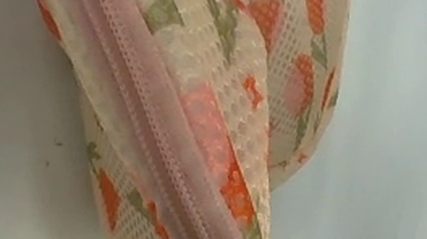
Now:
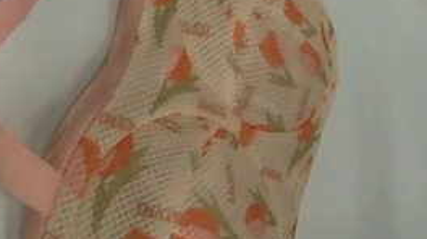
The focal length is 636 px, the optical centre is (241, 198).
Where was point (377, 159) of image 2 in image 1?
[394, 72]
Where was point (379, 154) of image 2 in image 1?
[397, 65]
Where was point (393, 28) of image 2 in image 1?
out of view
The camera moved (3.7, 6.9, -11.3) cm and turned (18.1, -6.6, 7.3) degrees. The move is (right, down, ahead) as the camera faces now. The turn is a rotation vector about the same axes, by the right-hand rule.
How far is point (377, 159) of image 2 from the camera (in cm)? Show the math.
In image 1: (394, 72)
Lens distortion: small
Corrected for the turn = (394, 72) rotated by (-18.1, 6.6, -7.3) degrees = (466, 250)
Shift in y = 250 − 159 = 91 px
Pixels from centre = 250 − 198 = 52 px
Depth = (focal length × move down − pixels from centre × move ahead) / shift = (636 × 6.9 − 52 × (-11.3)) / 91 = (4388.4 − (-587.6)) / 91 = 4976 / 91 = 54.7 cm
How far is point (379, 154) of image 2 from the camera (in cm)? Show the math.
In image 1: (397, 65)
Lens distortion: small
Corrected for the turn = (397, 65) rotated by (-18.1, 6.6, -7.3) degrees = (468, 243)
Shift in x = 468 − 379 = 89 px
Pixels from centre = 468 − 241 = 227 px
Depth = (focal length × move right − pixels from centre × move ahead) / shift = (636 × 3.7 − 227 × (-11.3)) / 89 = (2353.2 − (-2565.1)) / 89 = 4918.3 / 89 = 55.3 cm
